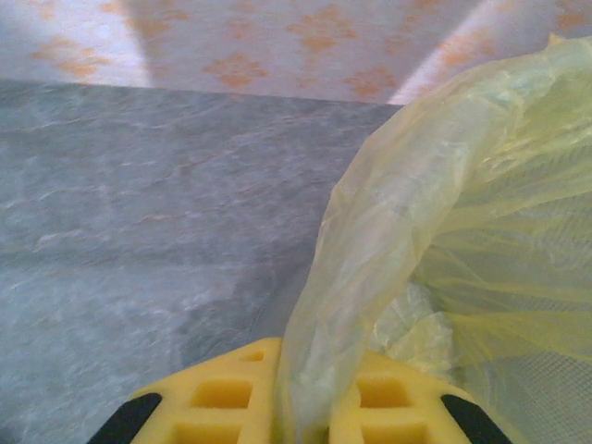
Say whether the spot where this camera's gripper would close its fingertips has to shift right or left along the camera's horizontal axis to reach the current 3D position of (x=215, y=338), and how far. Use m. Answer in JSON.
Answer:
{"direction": "left", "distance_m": 0.076}

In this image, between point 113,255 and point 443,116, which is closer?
point 443,116

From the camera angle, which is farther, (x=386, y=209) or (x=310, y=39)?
(x=310, y=39)

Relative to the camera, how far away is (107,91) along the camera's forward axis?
13.87 inches

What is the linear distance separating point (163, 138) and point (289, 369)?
0.337 meters

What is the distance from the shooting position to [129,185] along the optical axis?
336mm

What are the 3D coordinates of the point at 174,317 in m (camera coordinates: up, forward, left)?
(-0.087, 0.318, 0.111)

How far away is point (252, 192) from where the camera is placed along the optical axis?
36.2 centimetres

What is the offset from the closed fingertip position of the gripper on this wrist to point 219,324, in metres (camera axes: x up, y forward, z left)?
(-0.060, 0.232, 0.073)

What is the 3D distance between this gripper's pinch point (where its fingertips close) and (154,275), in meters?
0.264

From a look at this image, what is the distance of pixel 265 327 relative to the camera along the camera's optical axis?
333mm

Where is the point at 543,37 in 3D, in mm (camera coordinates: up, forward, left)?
(170, 336, -228)

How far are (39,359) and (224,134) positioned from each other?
0.828 ft

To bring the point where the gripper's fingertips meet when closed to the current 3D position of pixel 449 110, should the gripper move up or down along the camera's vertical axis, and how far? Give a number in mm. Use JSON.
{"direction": "up", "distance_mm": 58}

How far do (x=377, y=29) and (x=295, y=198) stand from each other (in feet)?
0.562

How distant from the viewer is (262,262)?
34.7 centimetres

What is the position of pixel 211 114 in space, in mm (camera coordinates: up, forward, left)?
(108, 372, 91)

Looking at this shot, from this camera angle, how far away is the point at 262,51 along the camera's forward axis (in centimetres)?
32.7

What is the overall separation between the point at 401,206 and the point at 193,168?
0.316 meters

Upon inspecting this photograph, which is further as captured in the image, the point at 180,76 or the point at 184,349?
the point at 180,76

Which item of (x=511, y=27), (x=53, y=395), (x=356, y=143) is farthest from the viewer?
(x=356, y=143)

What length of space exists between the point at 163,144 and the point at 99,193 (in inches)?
2.92

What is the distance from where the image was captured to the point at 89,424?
28.5cm

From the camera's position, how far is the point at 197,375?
6.9 cm

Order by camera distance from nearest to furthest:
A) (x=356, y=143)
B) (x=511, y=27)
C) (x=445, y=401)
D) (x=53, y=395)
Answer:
(x=445, y=401)
(x=53, y=395)
(x=511, y=27)
(x=356, y=143)

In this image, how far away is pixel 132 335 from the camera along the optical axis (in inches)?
12.07
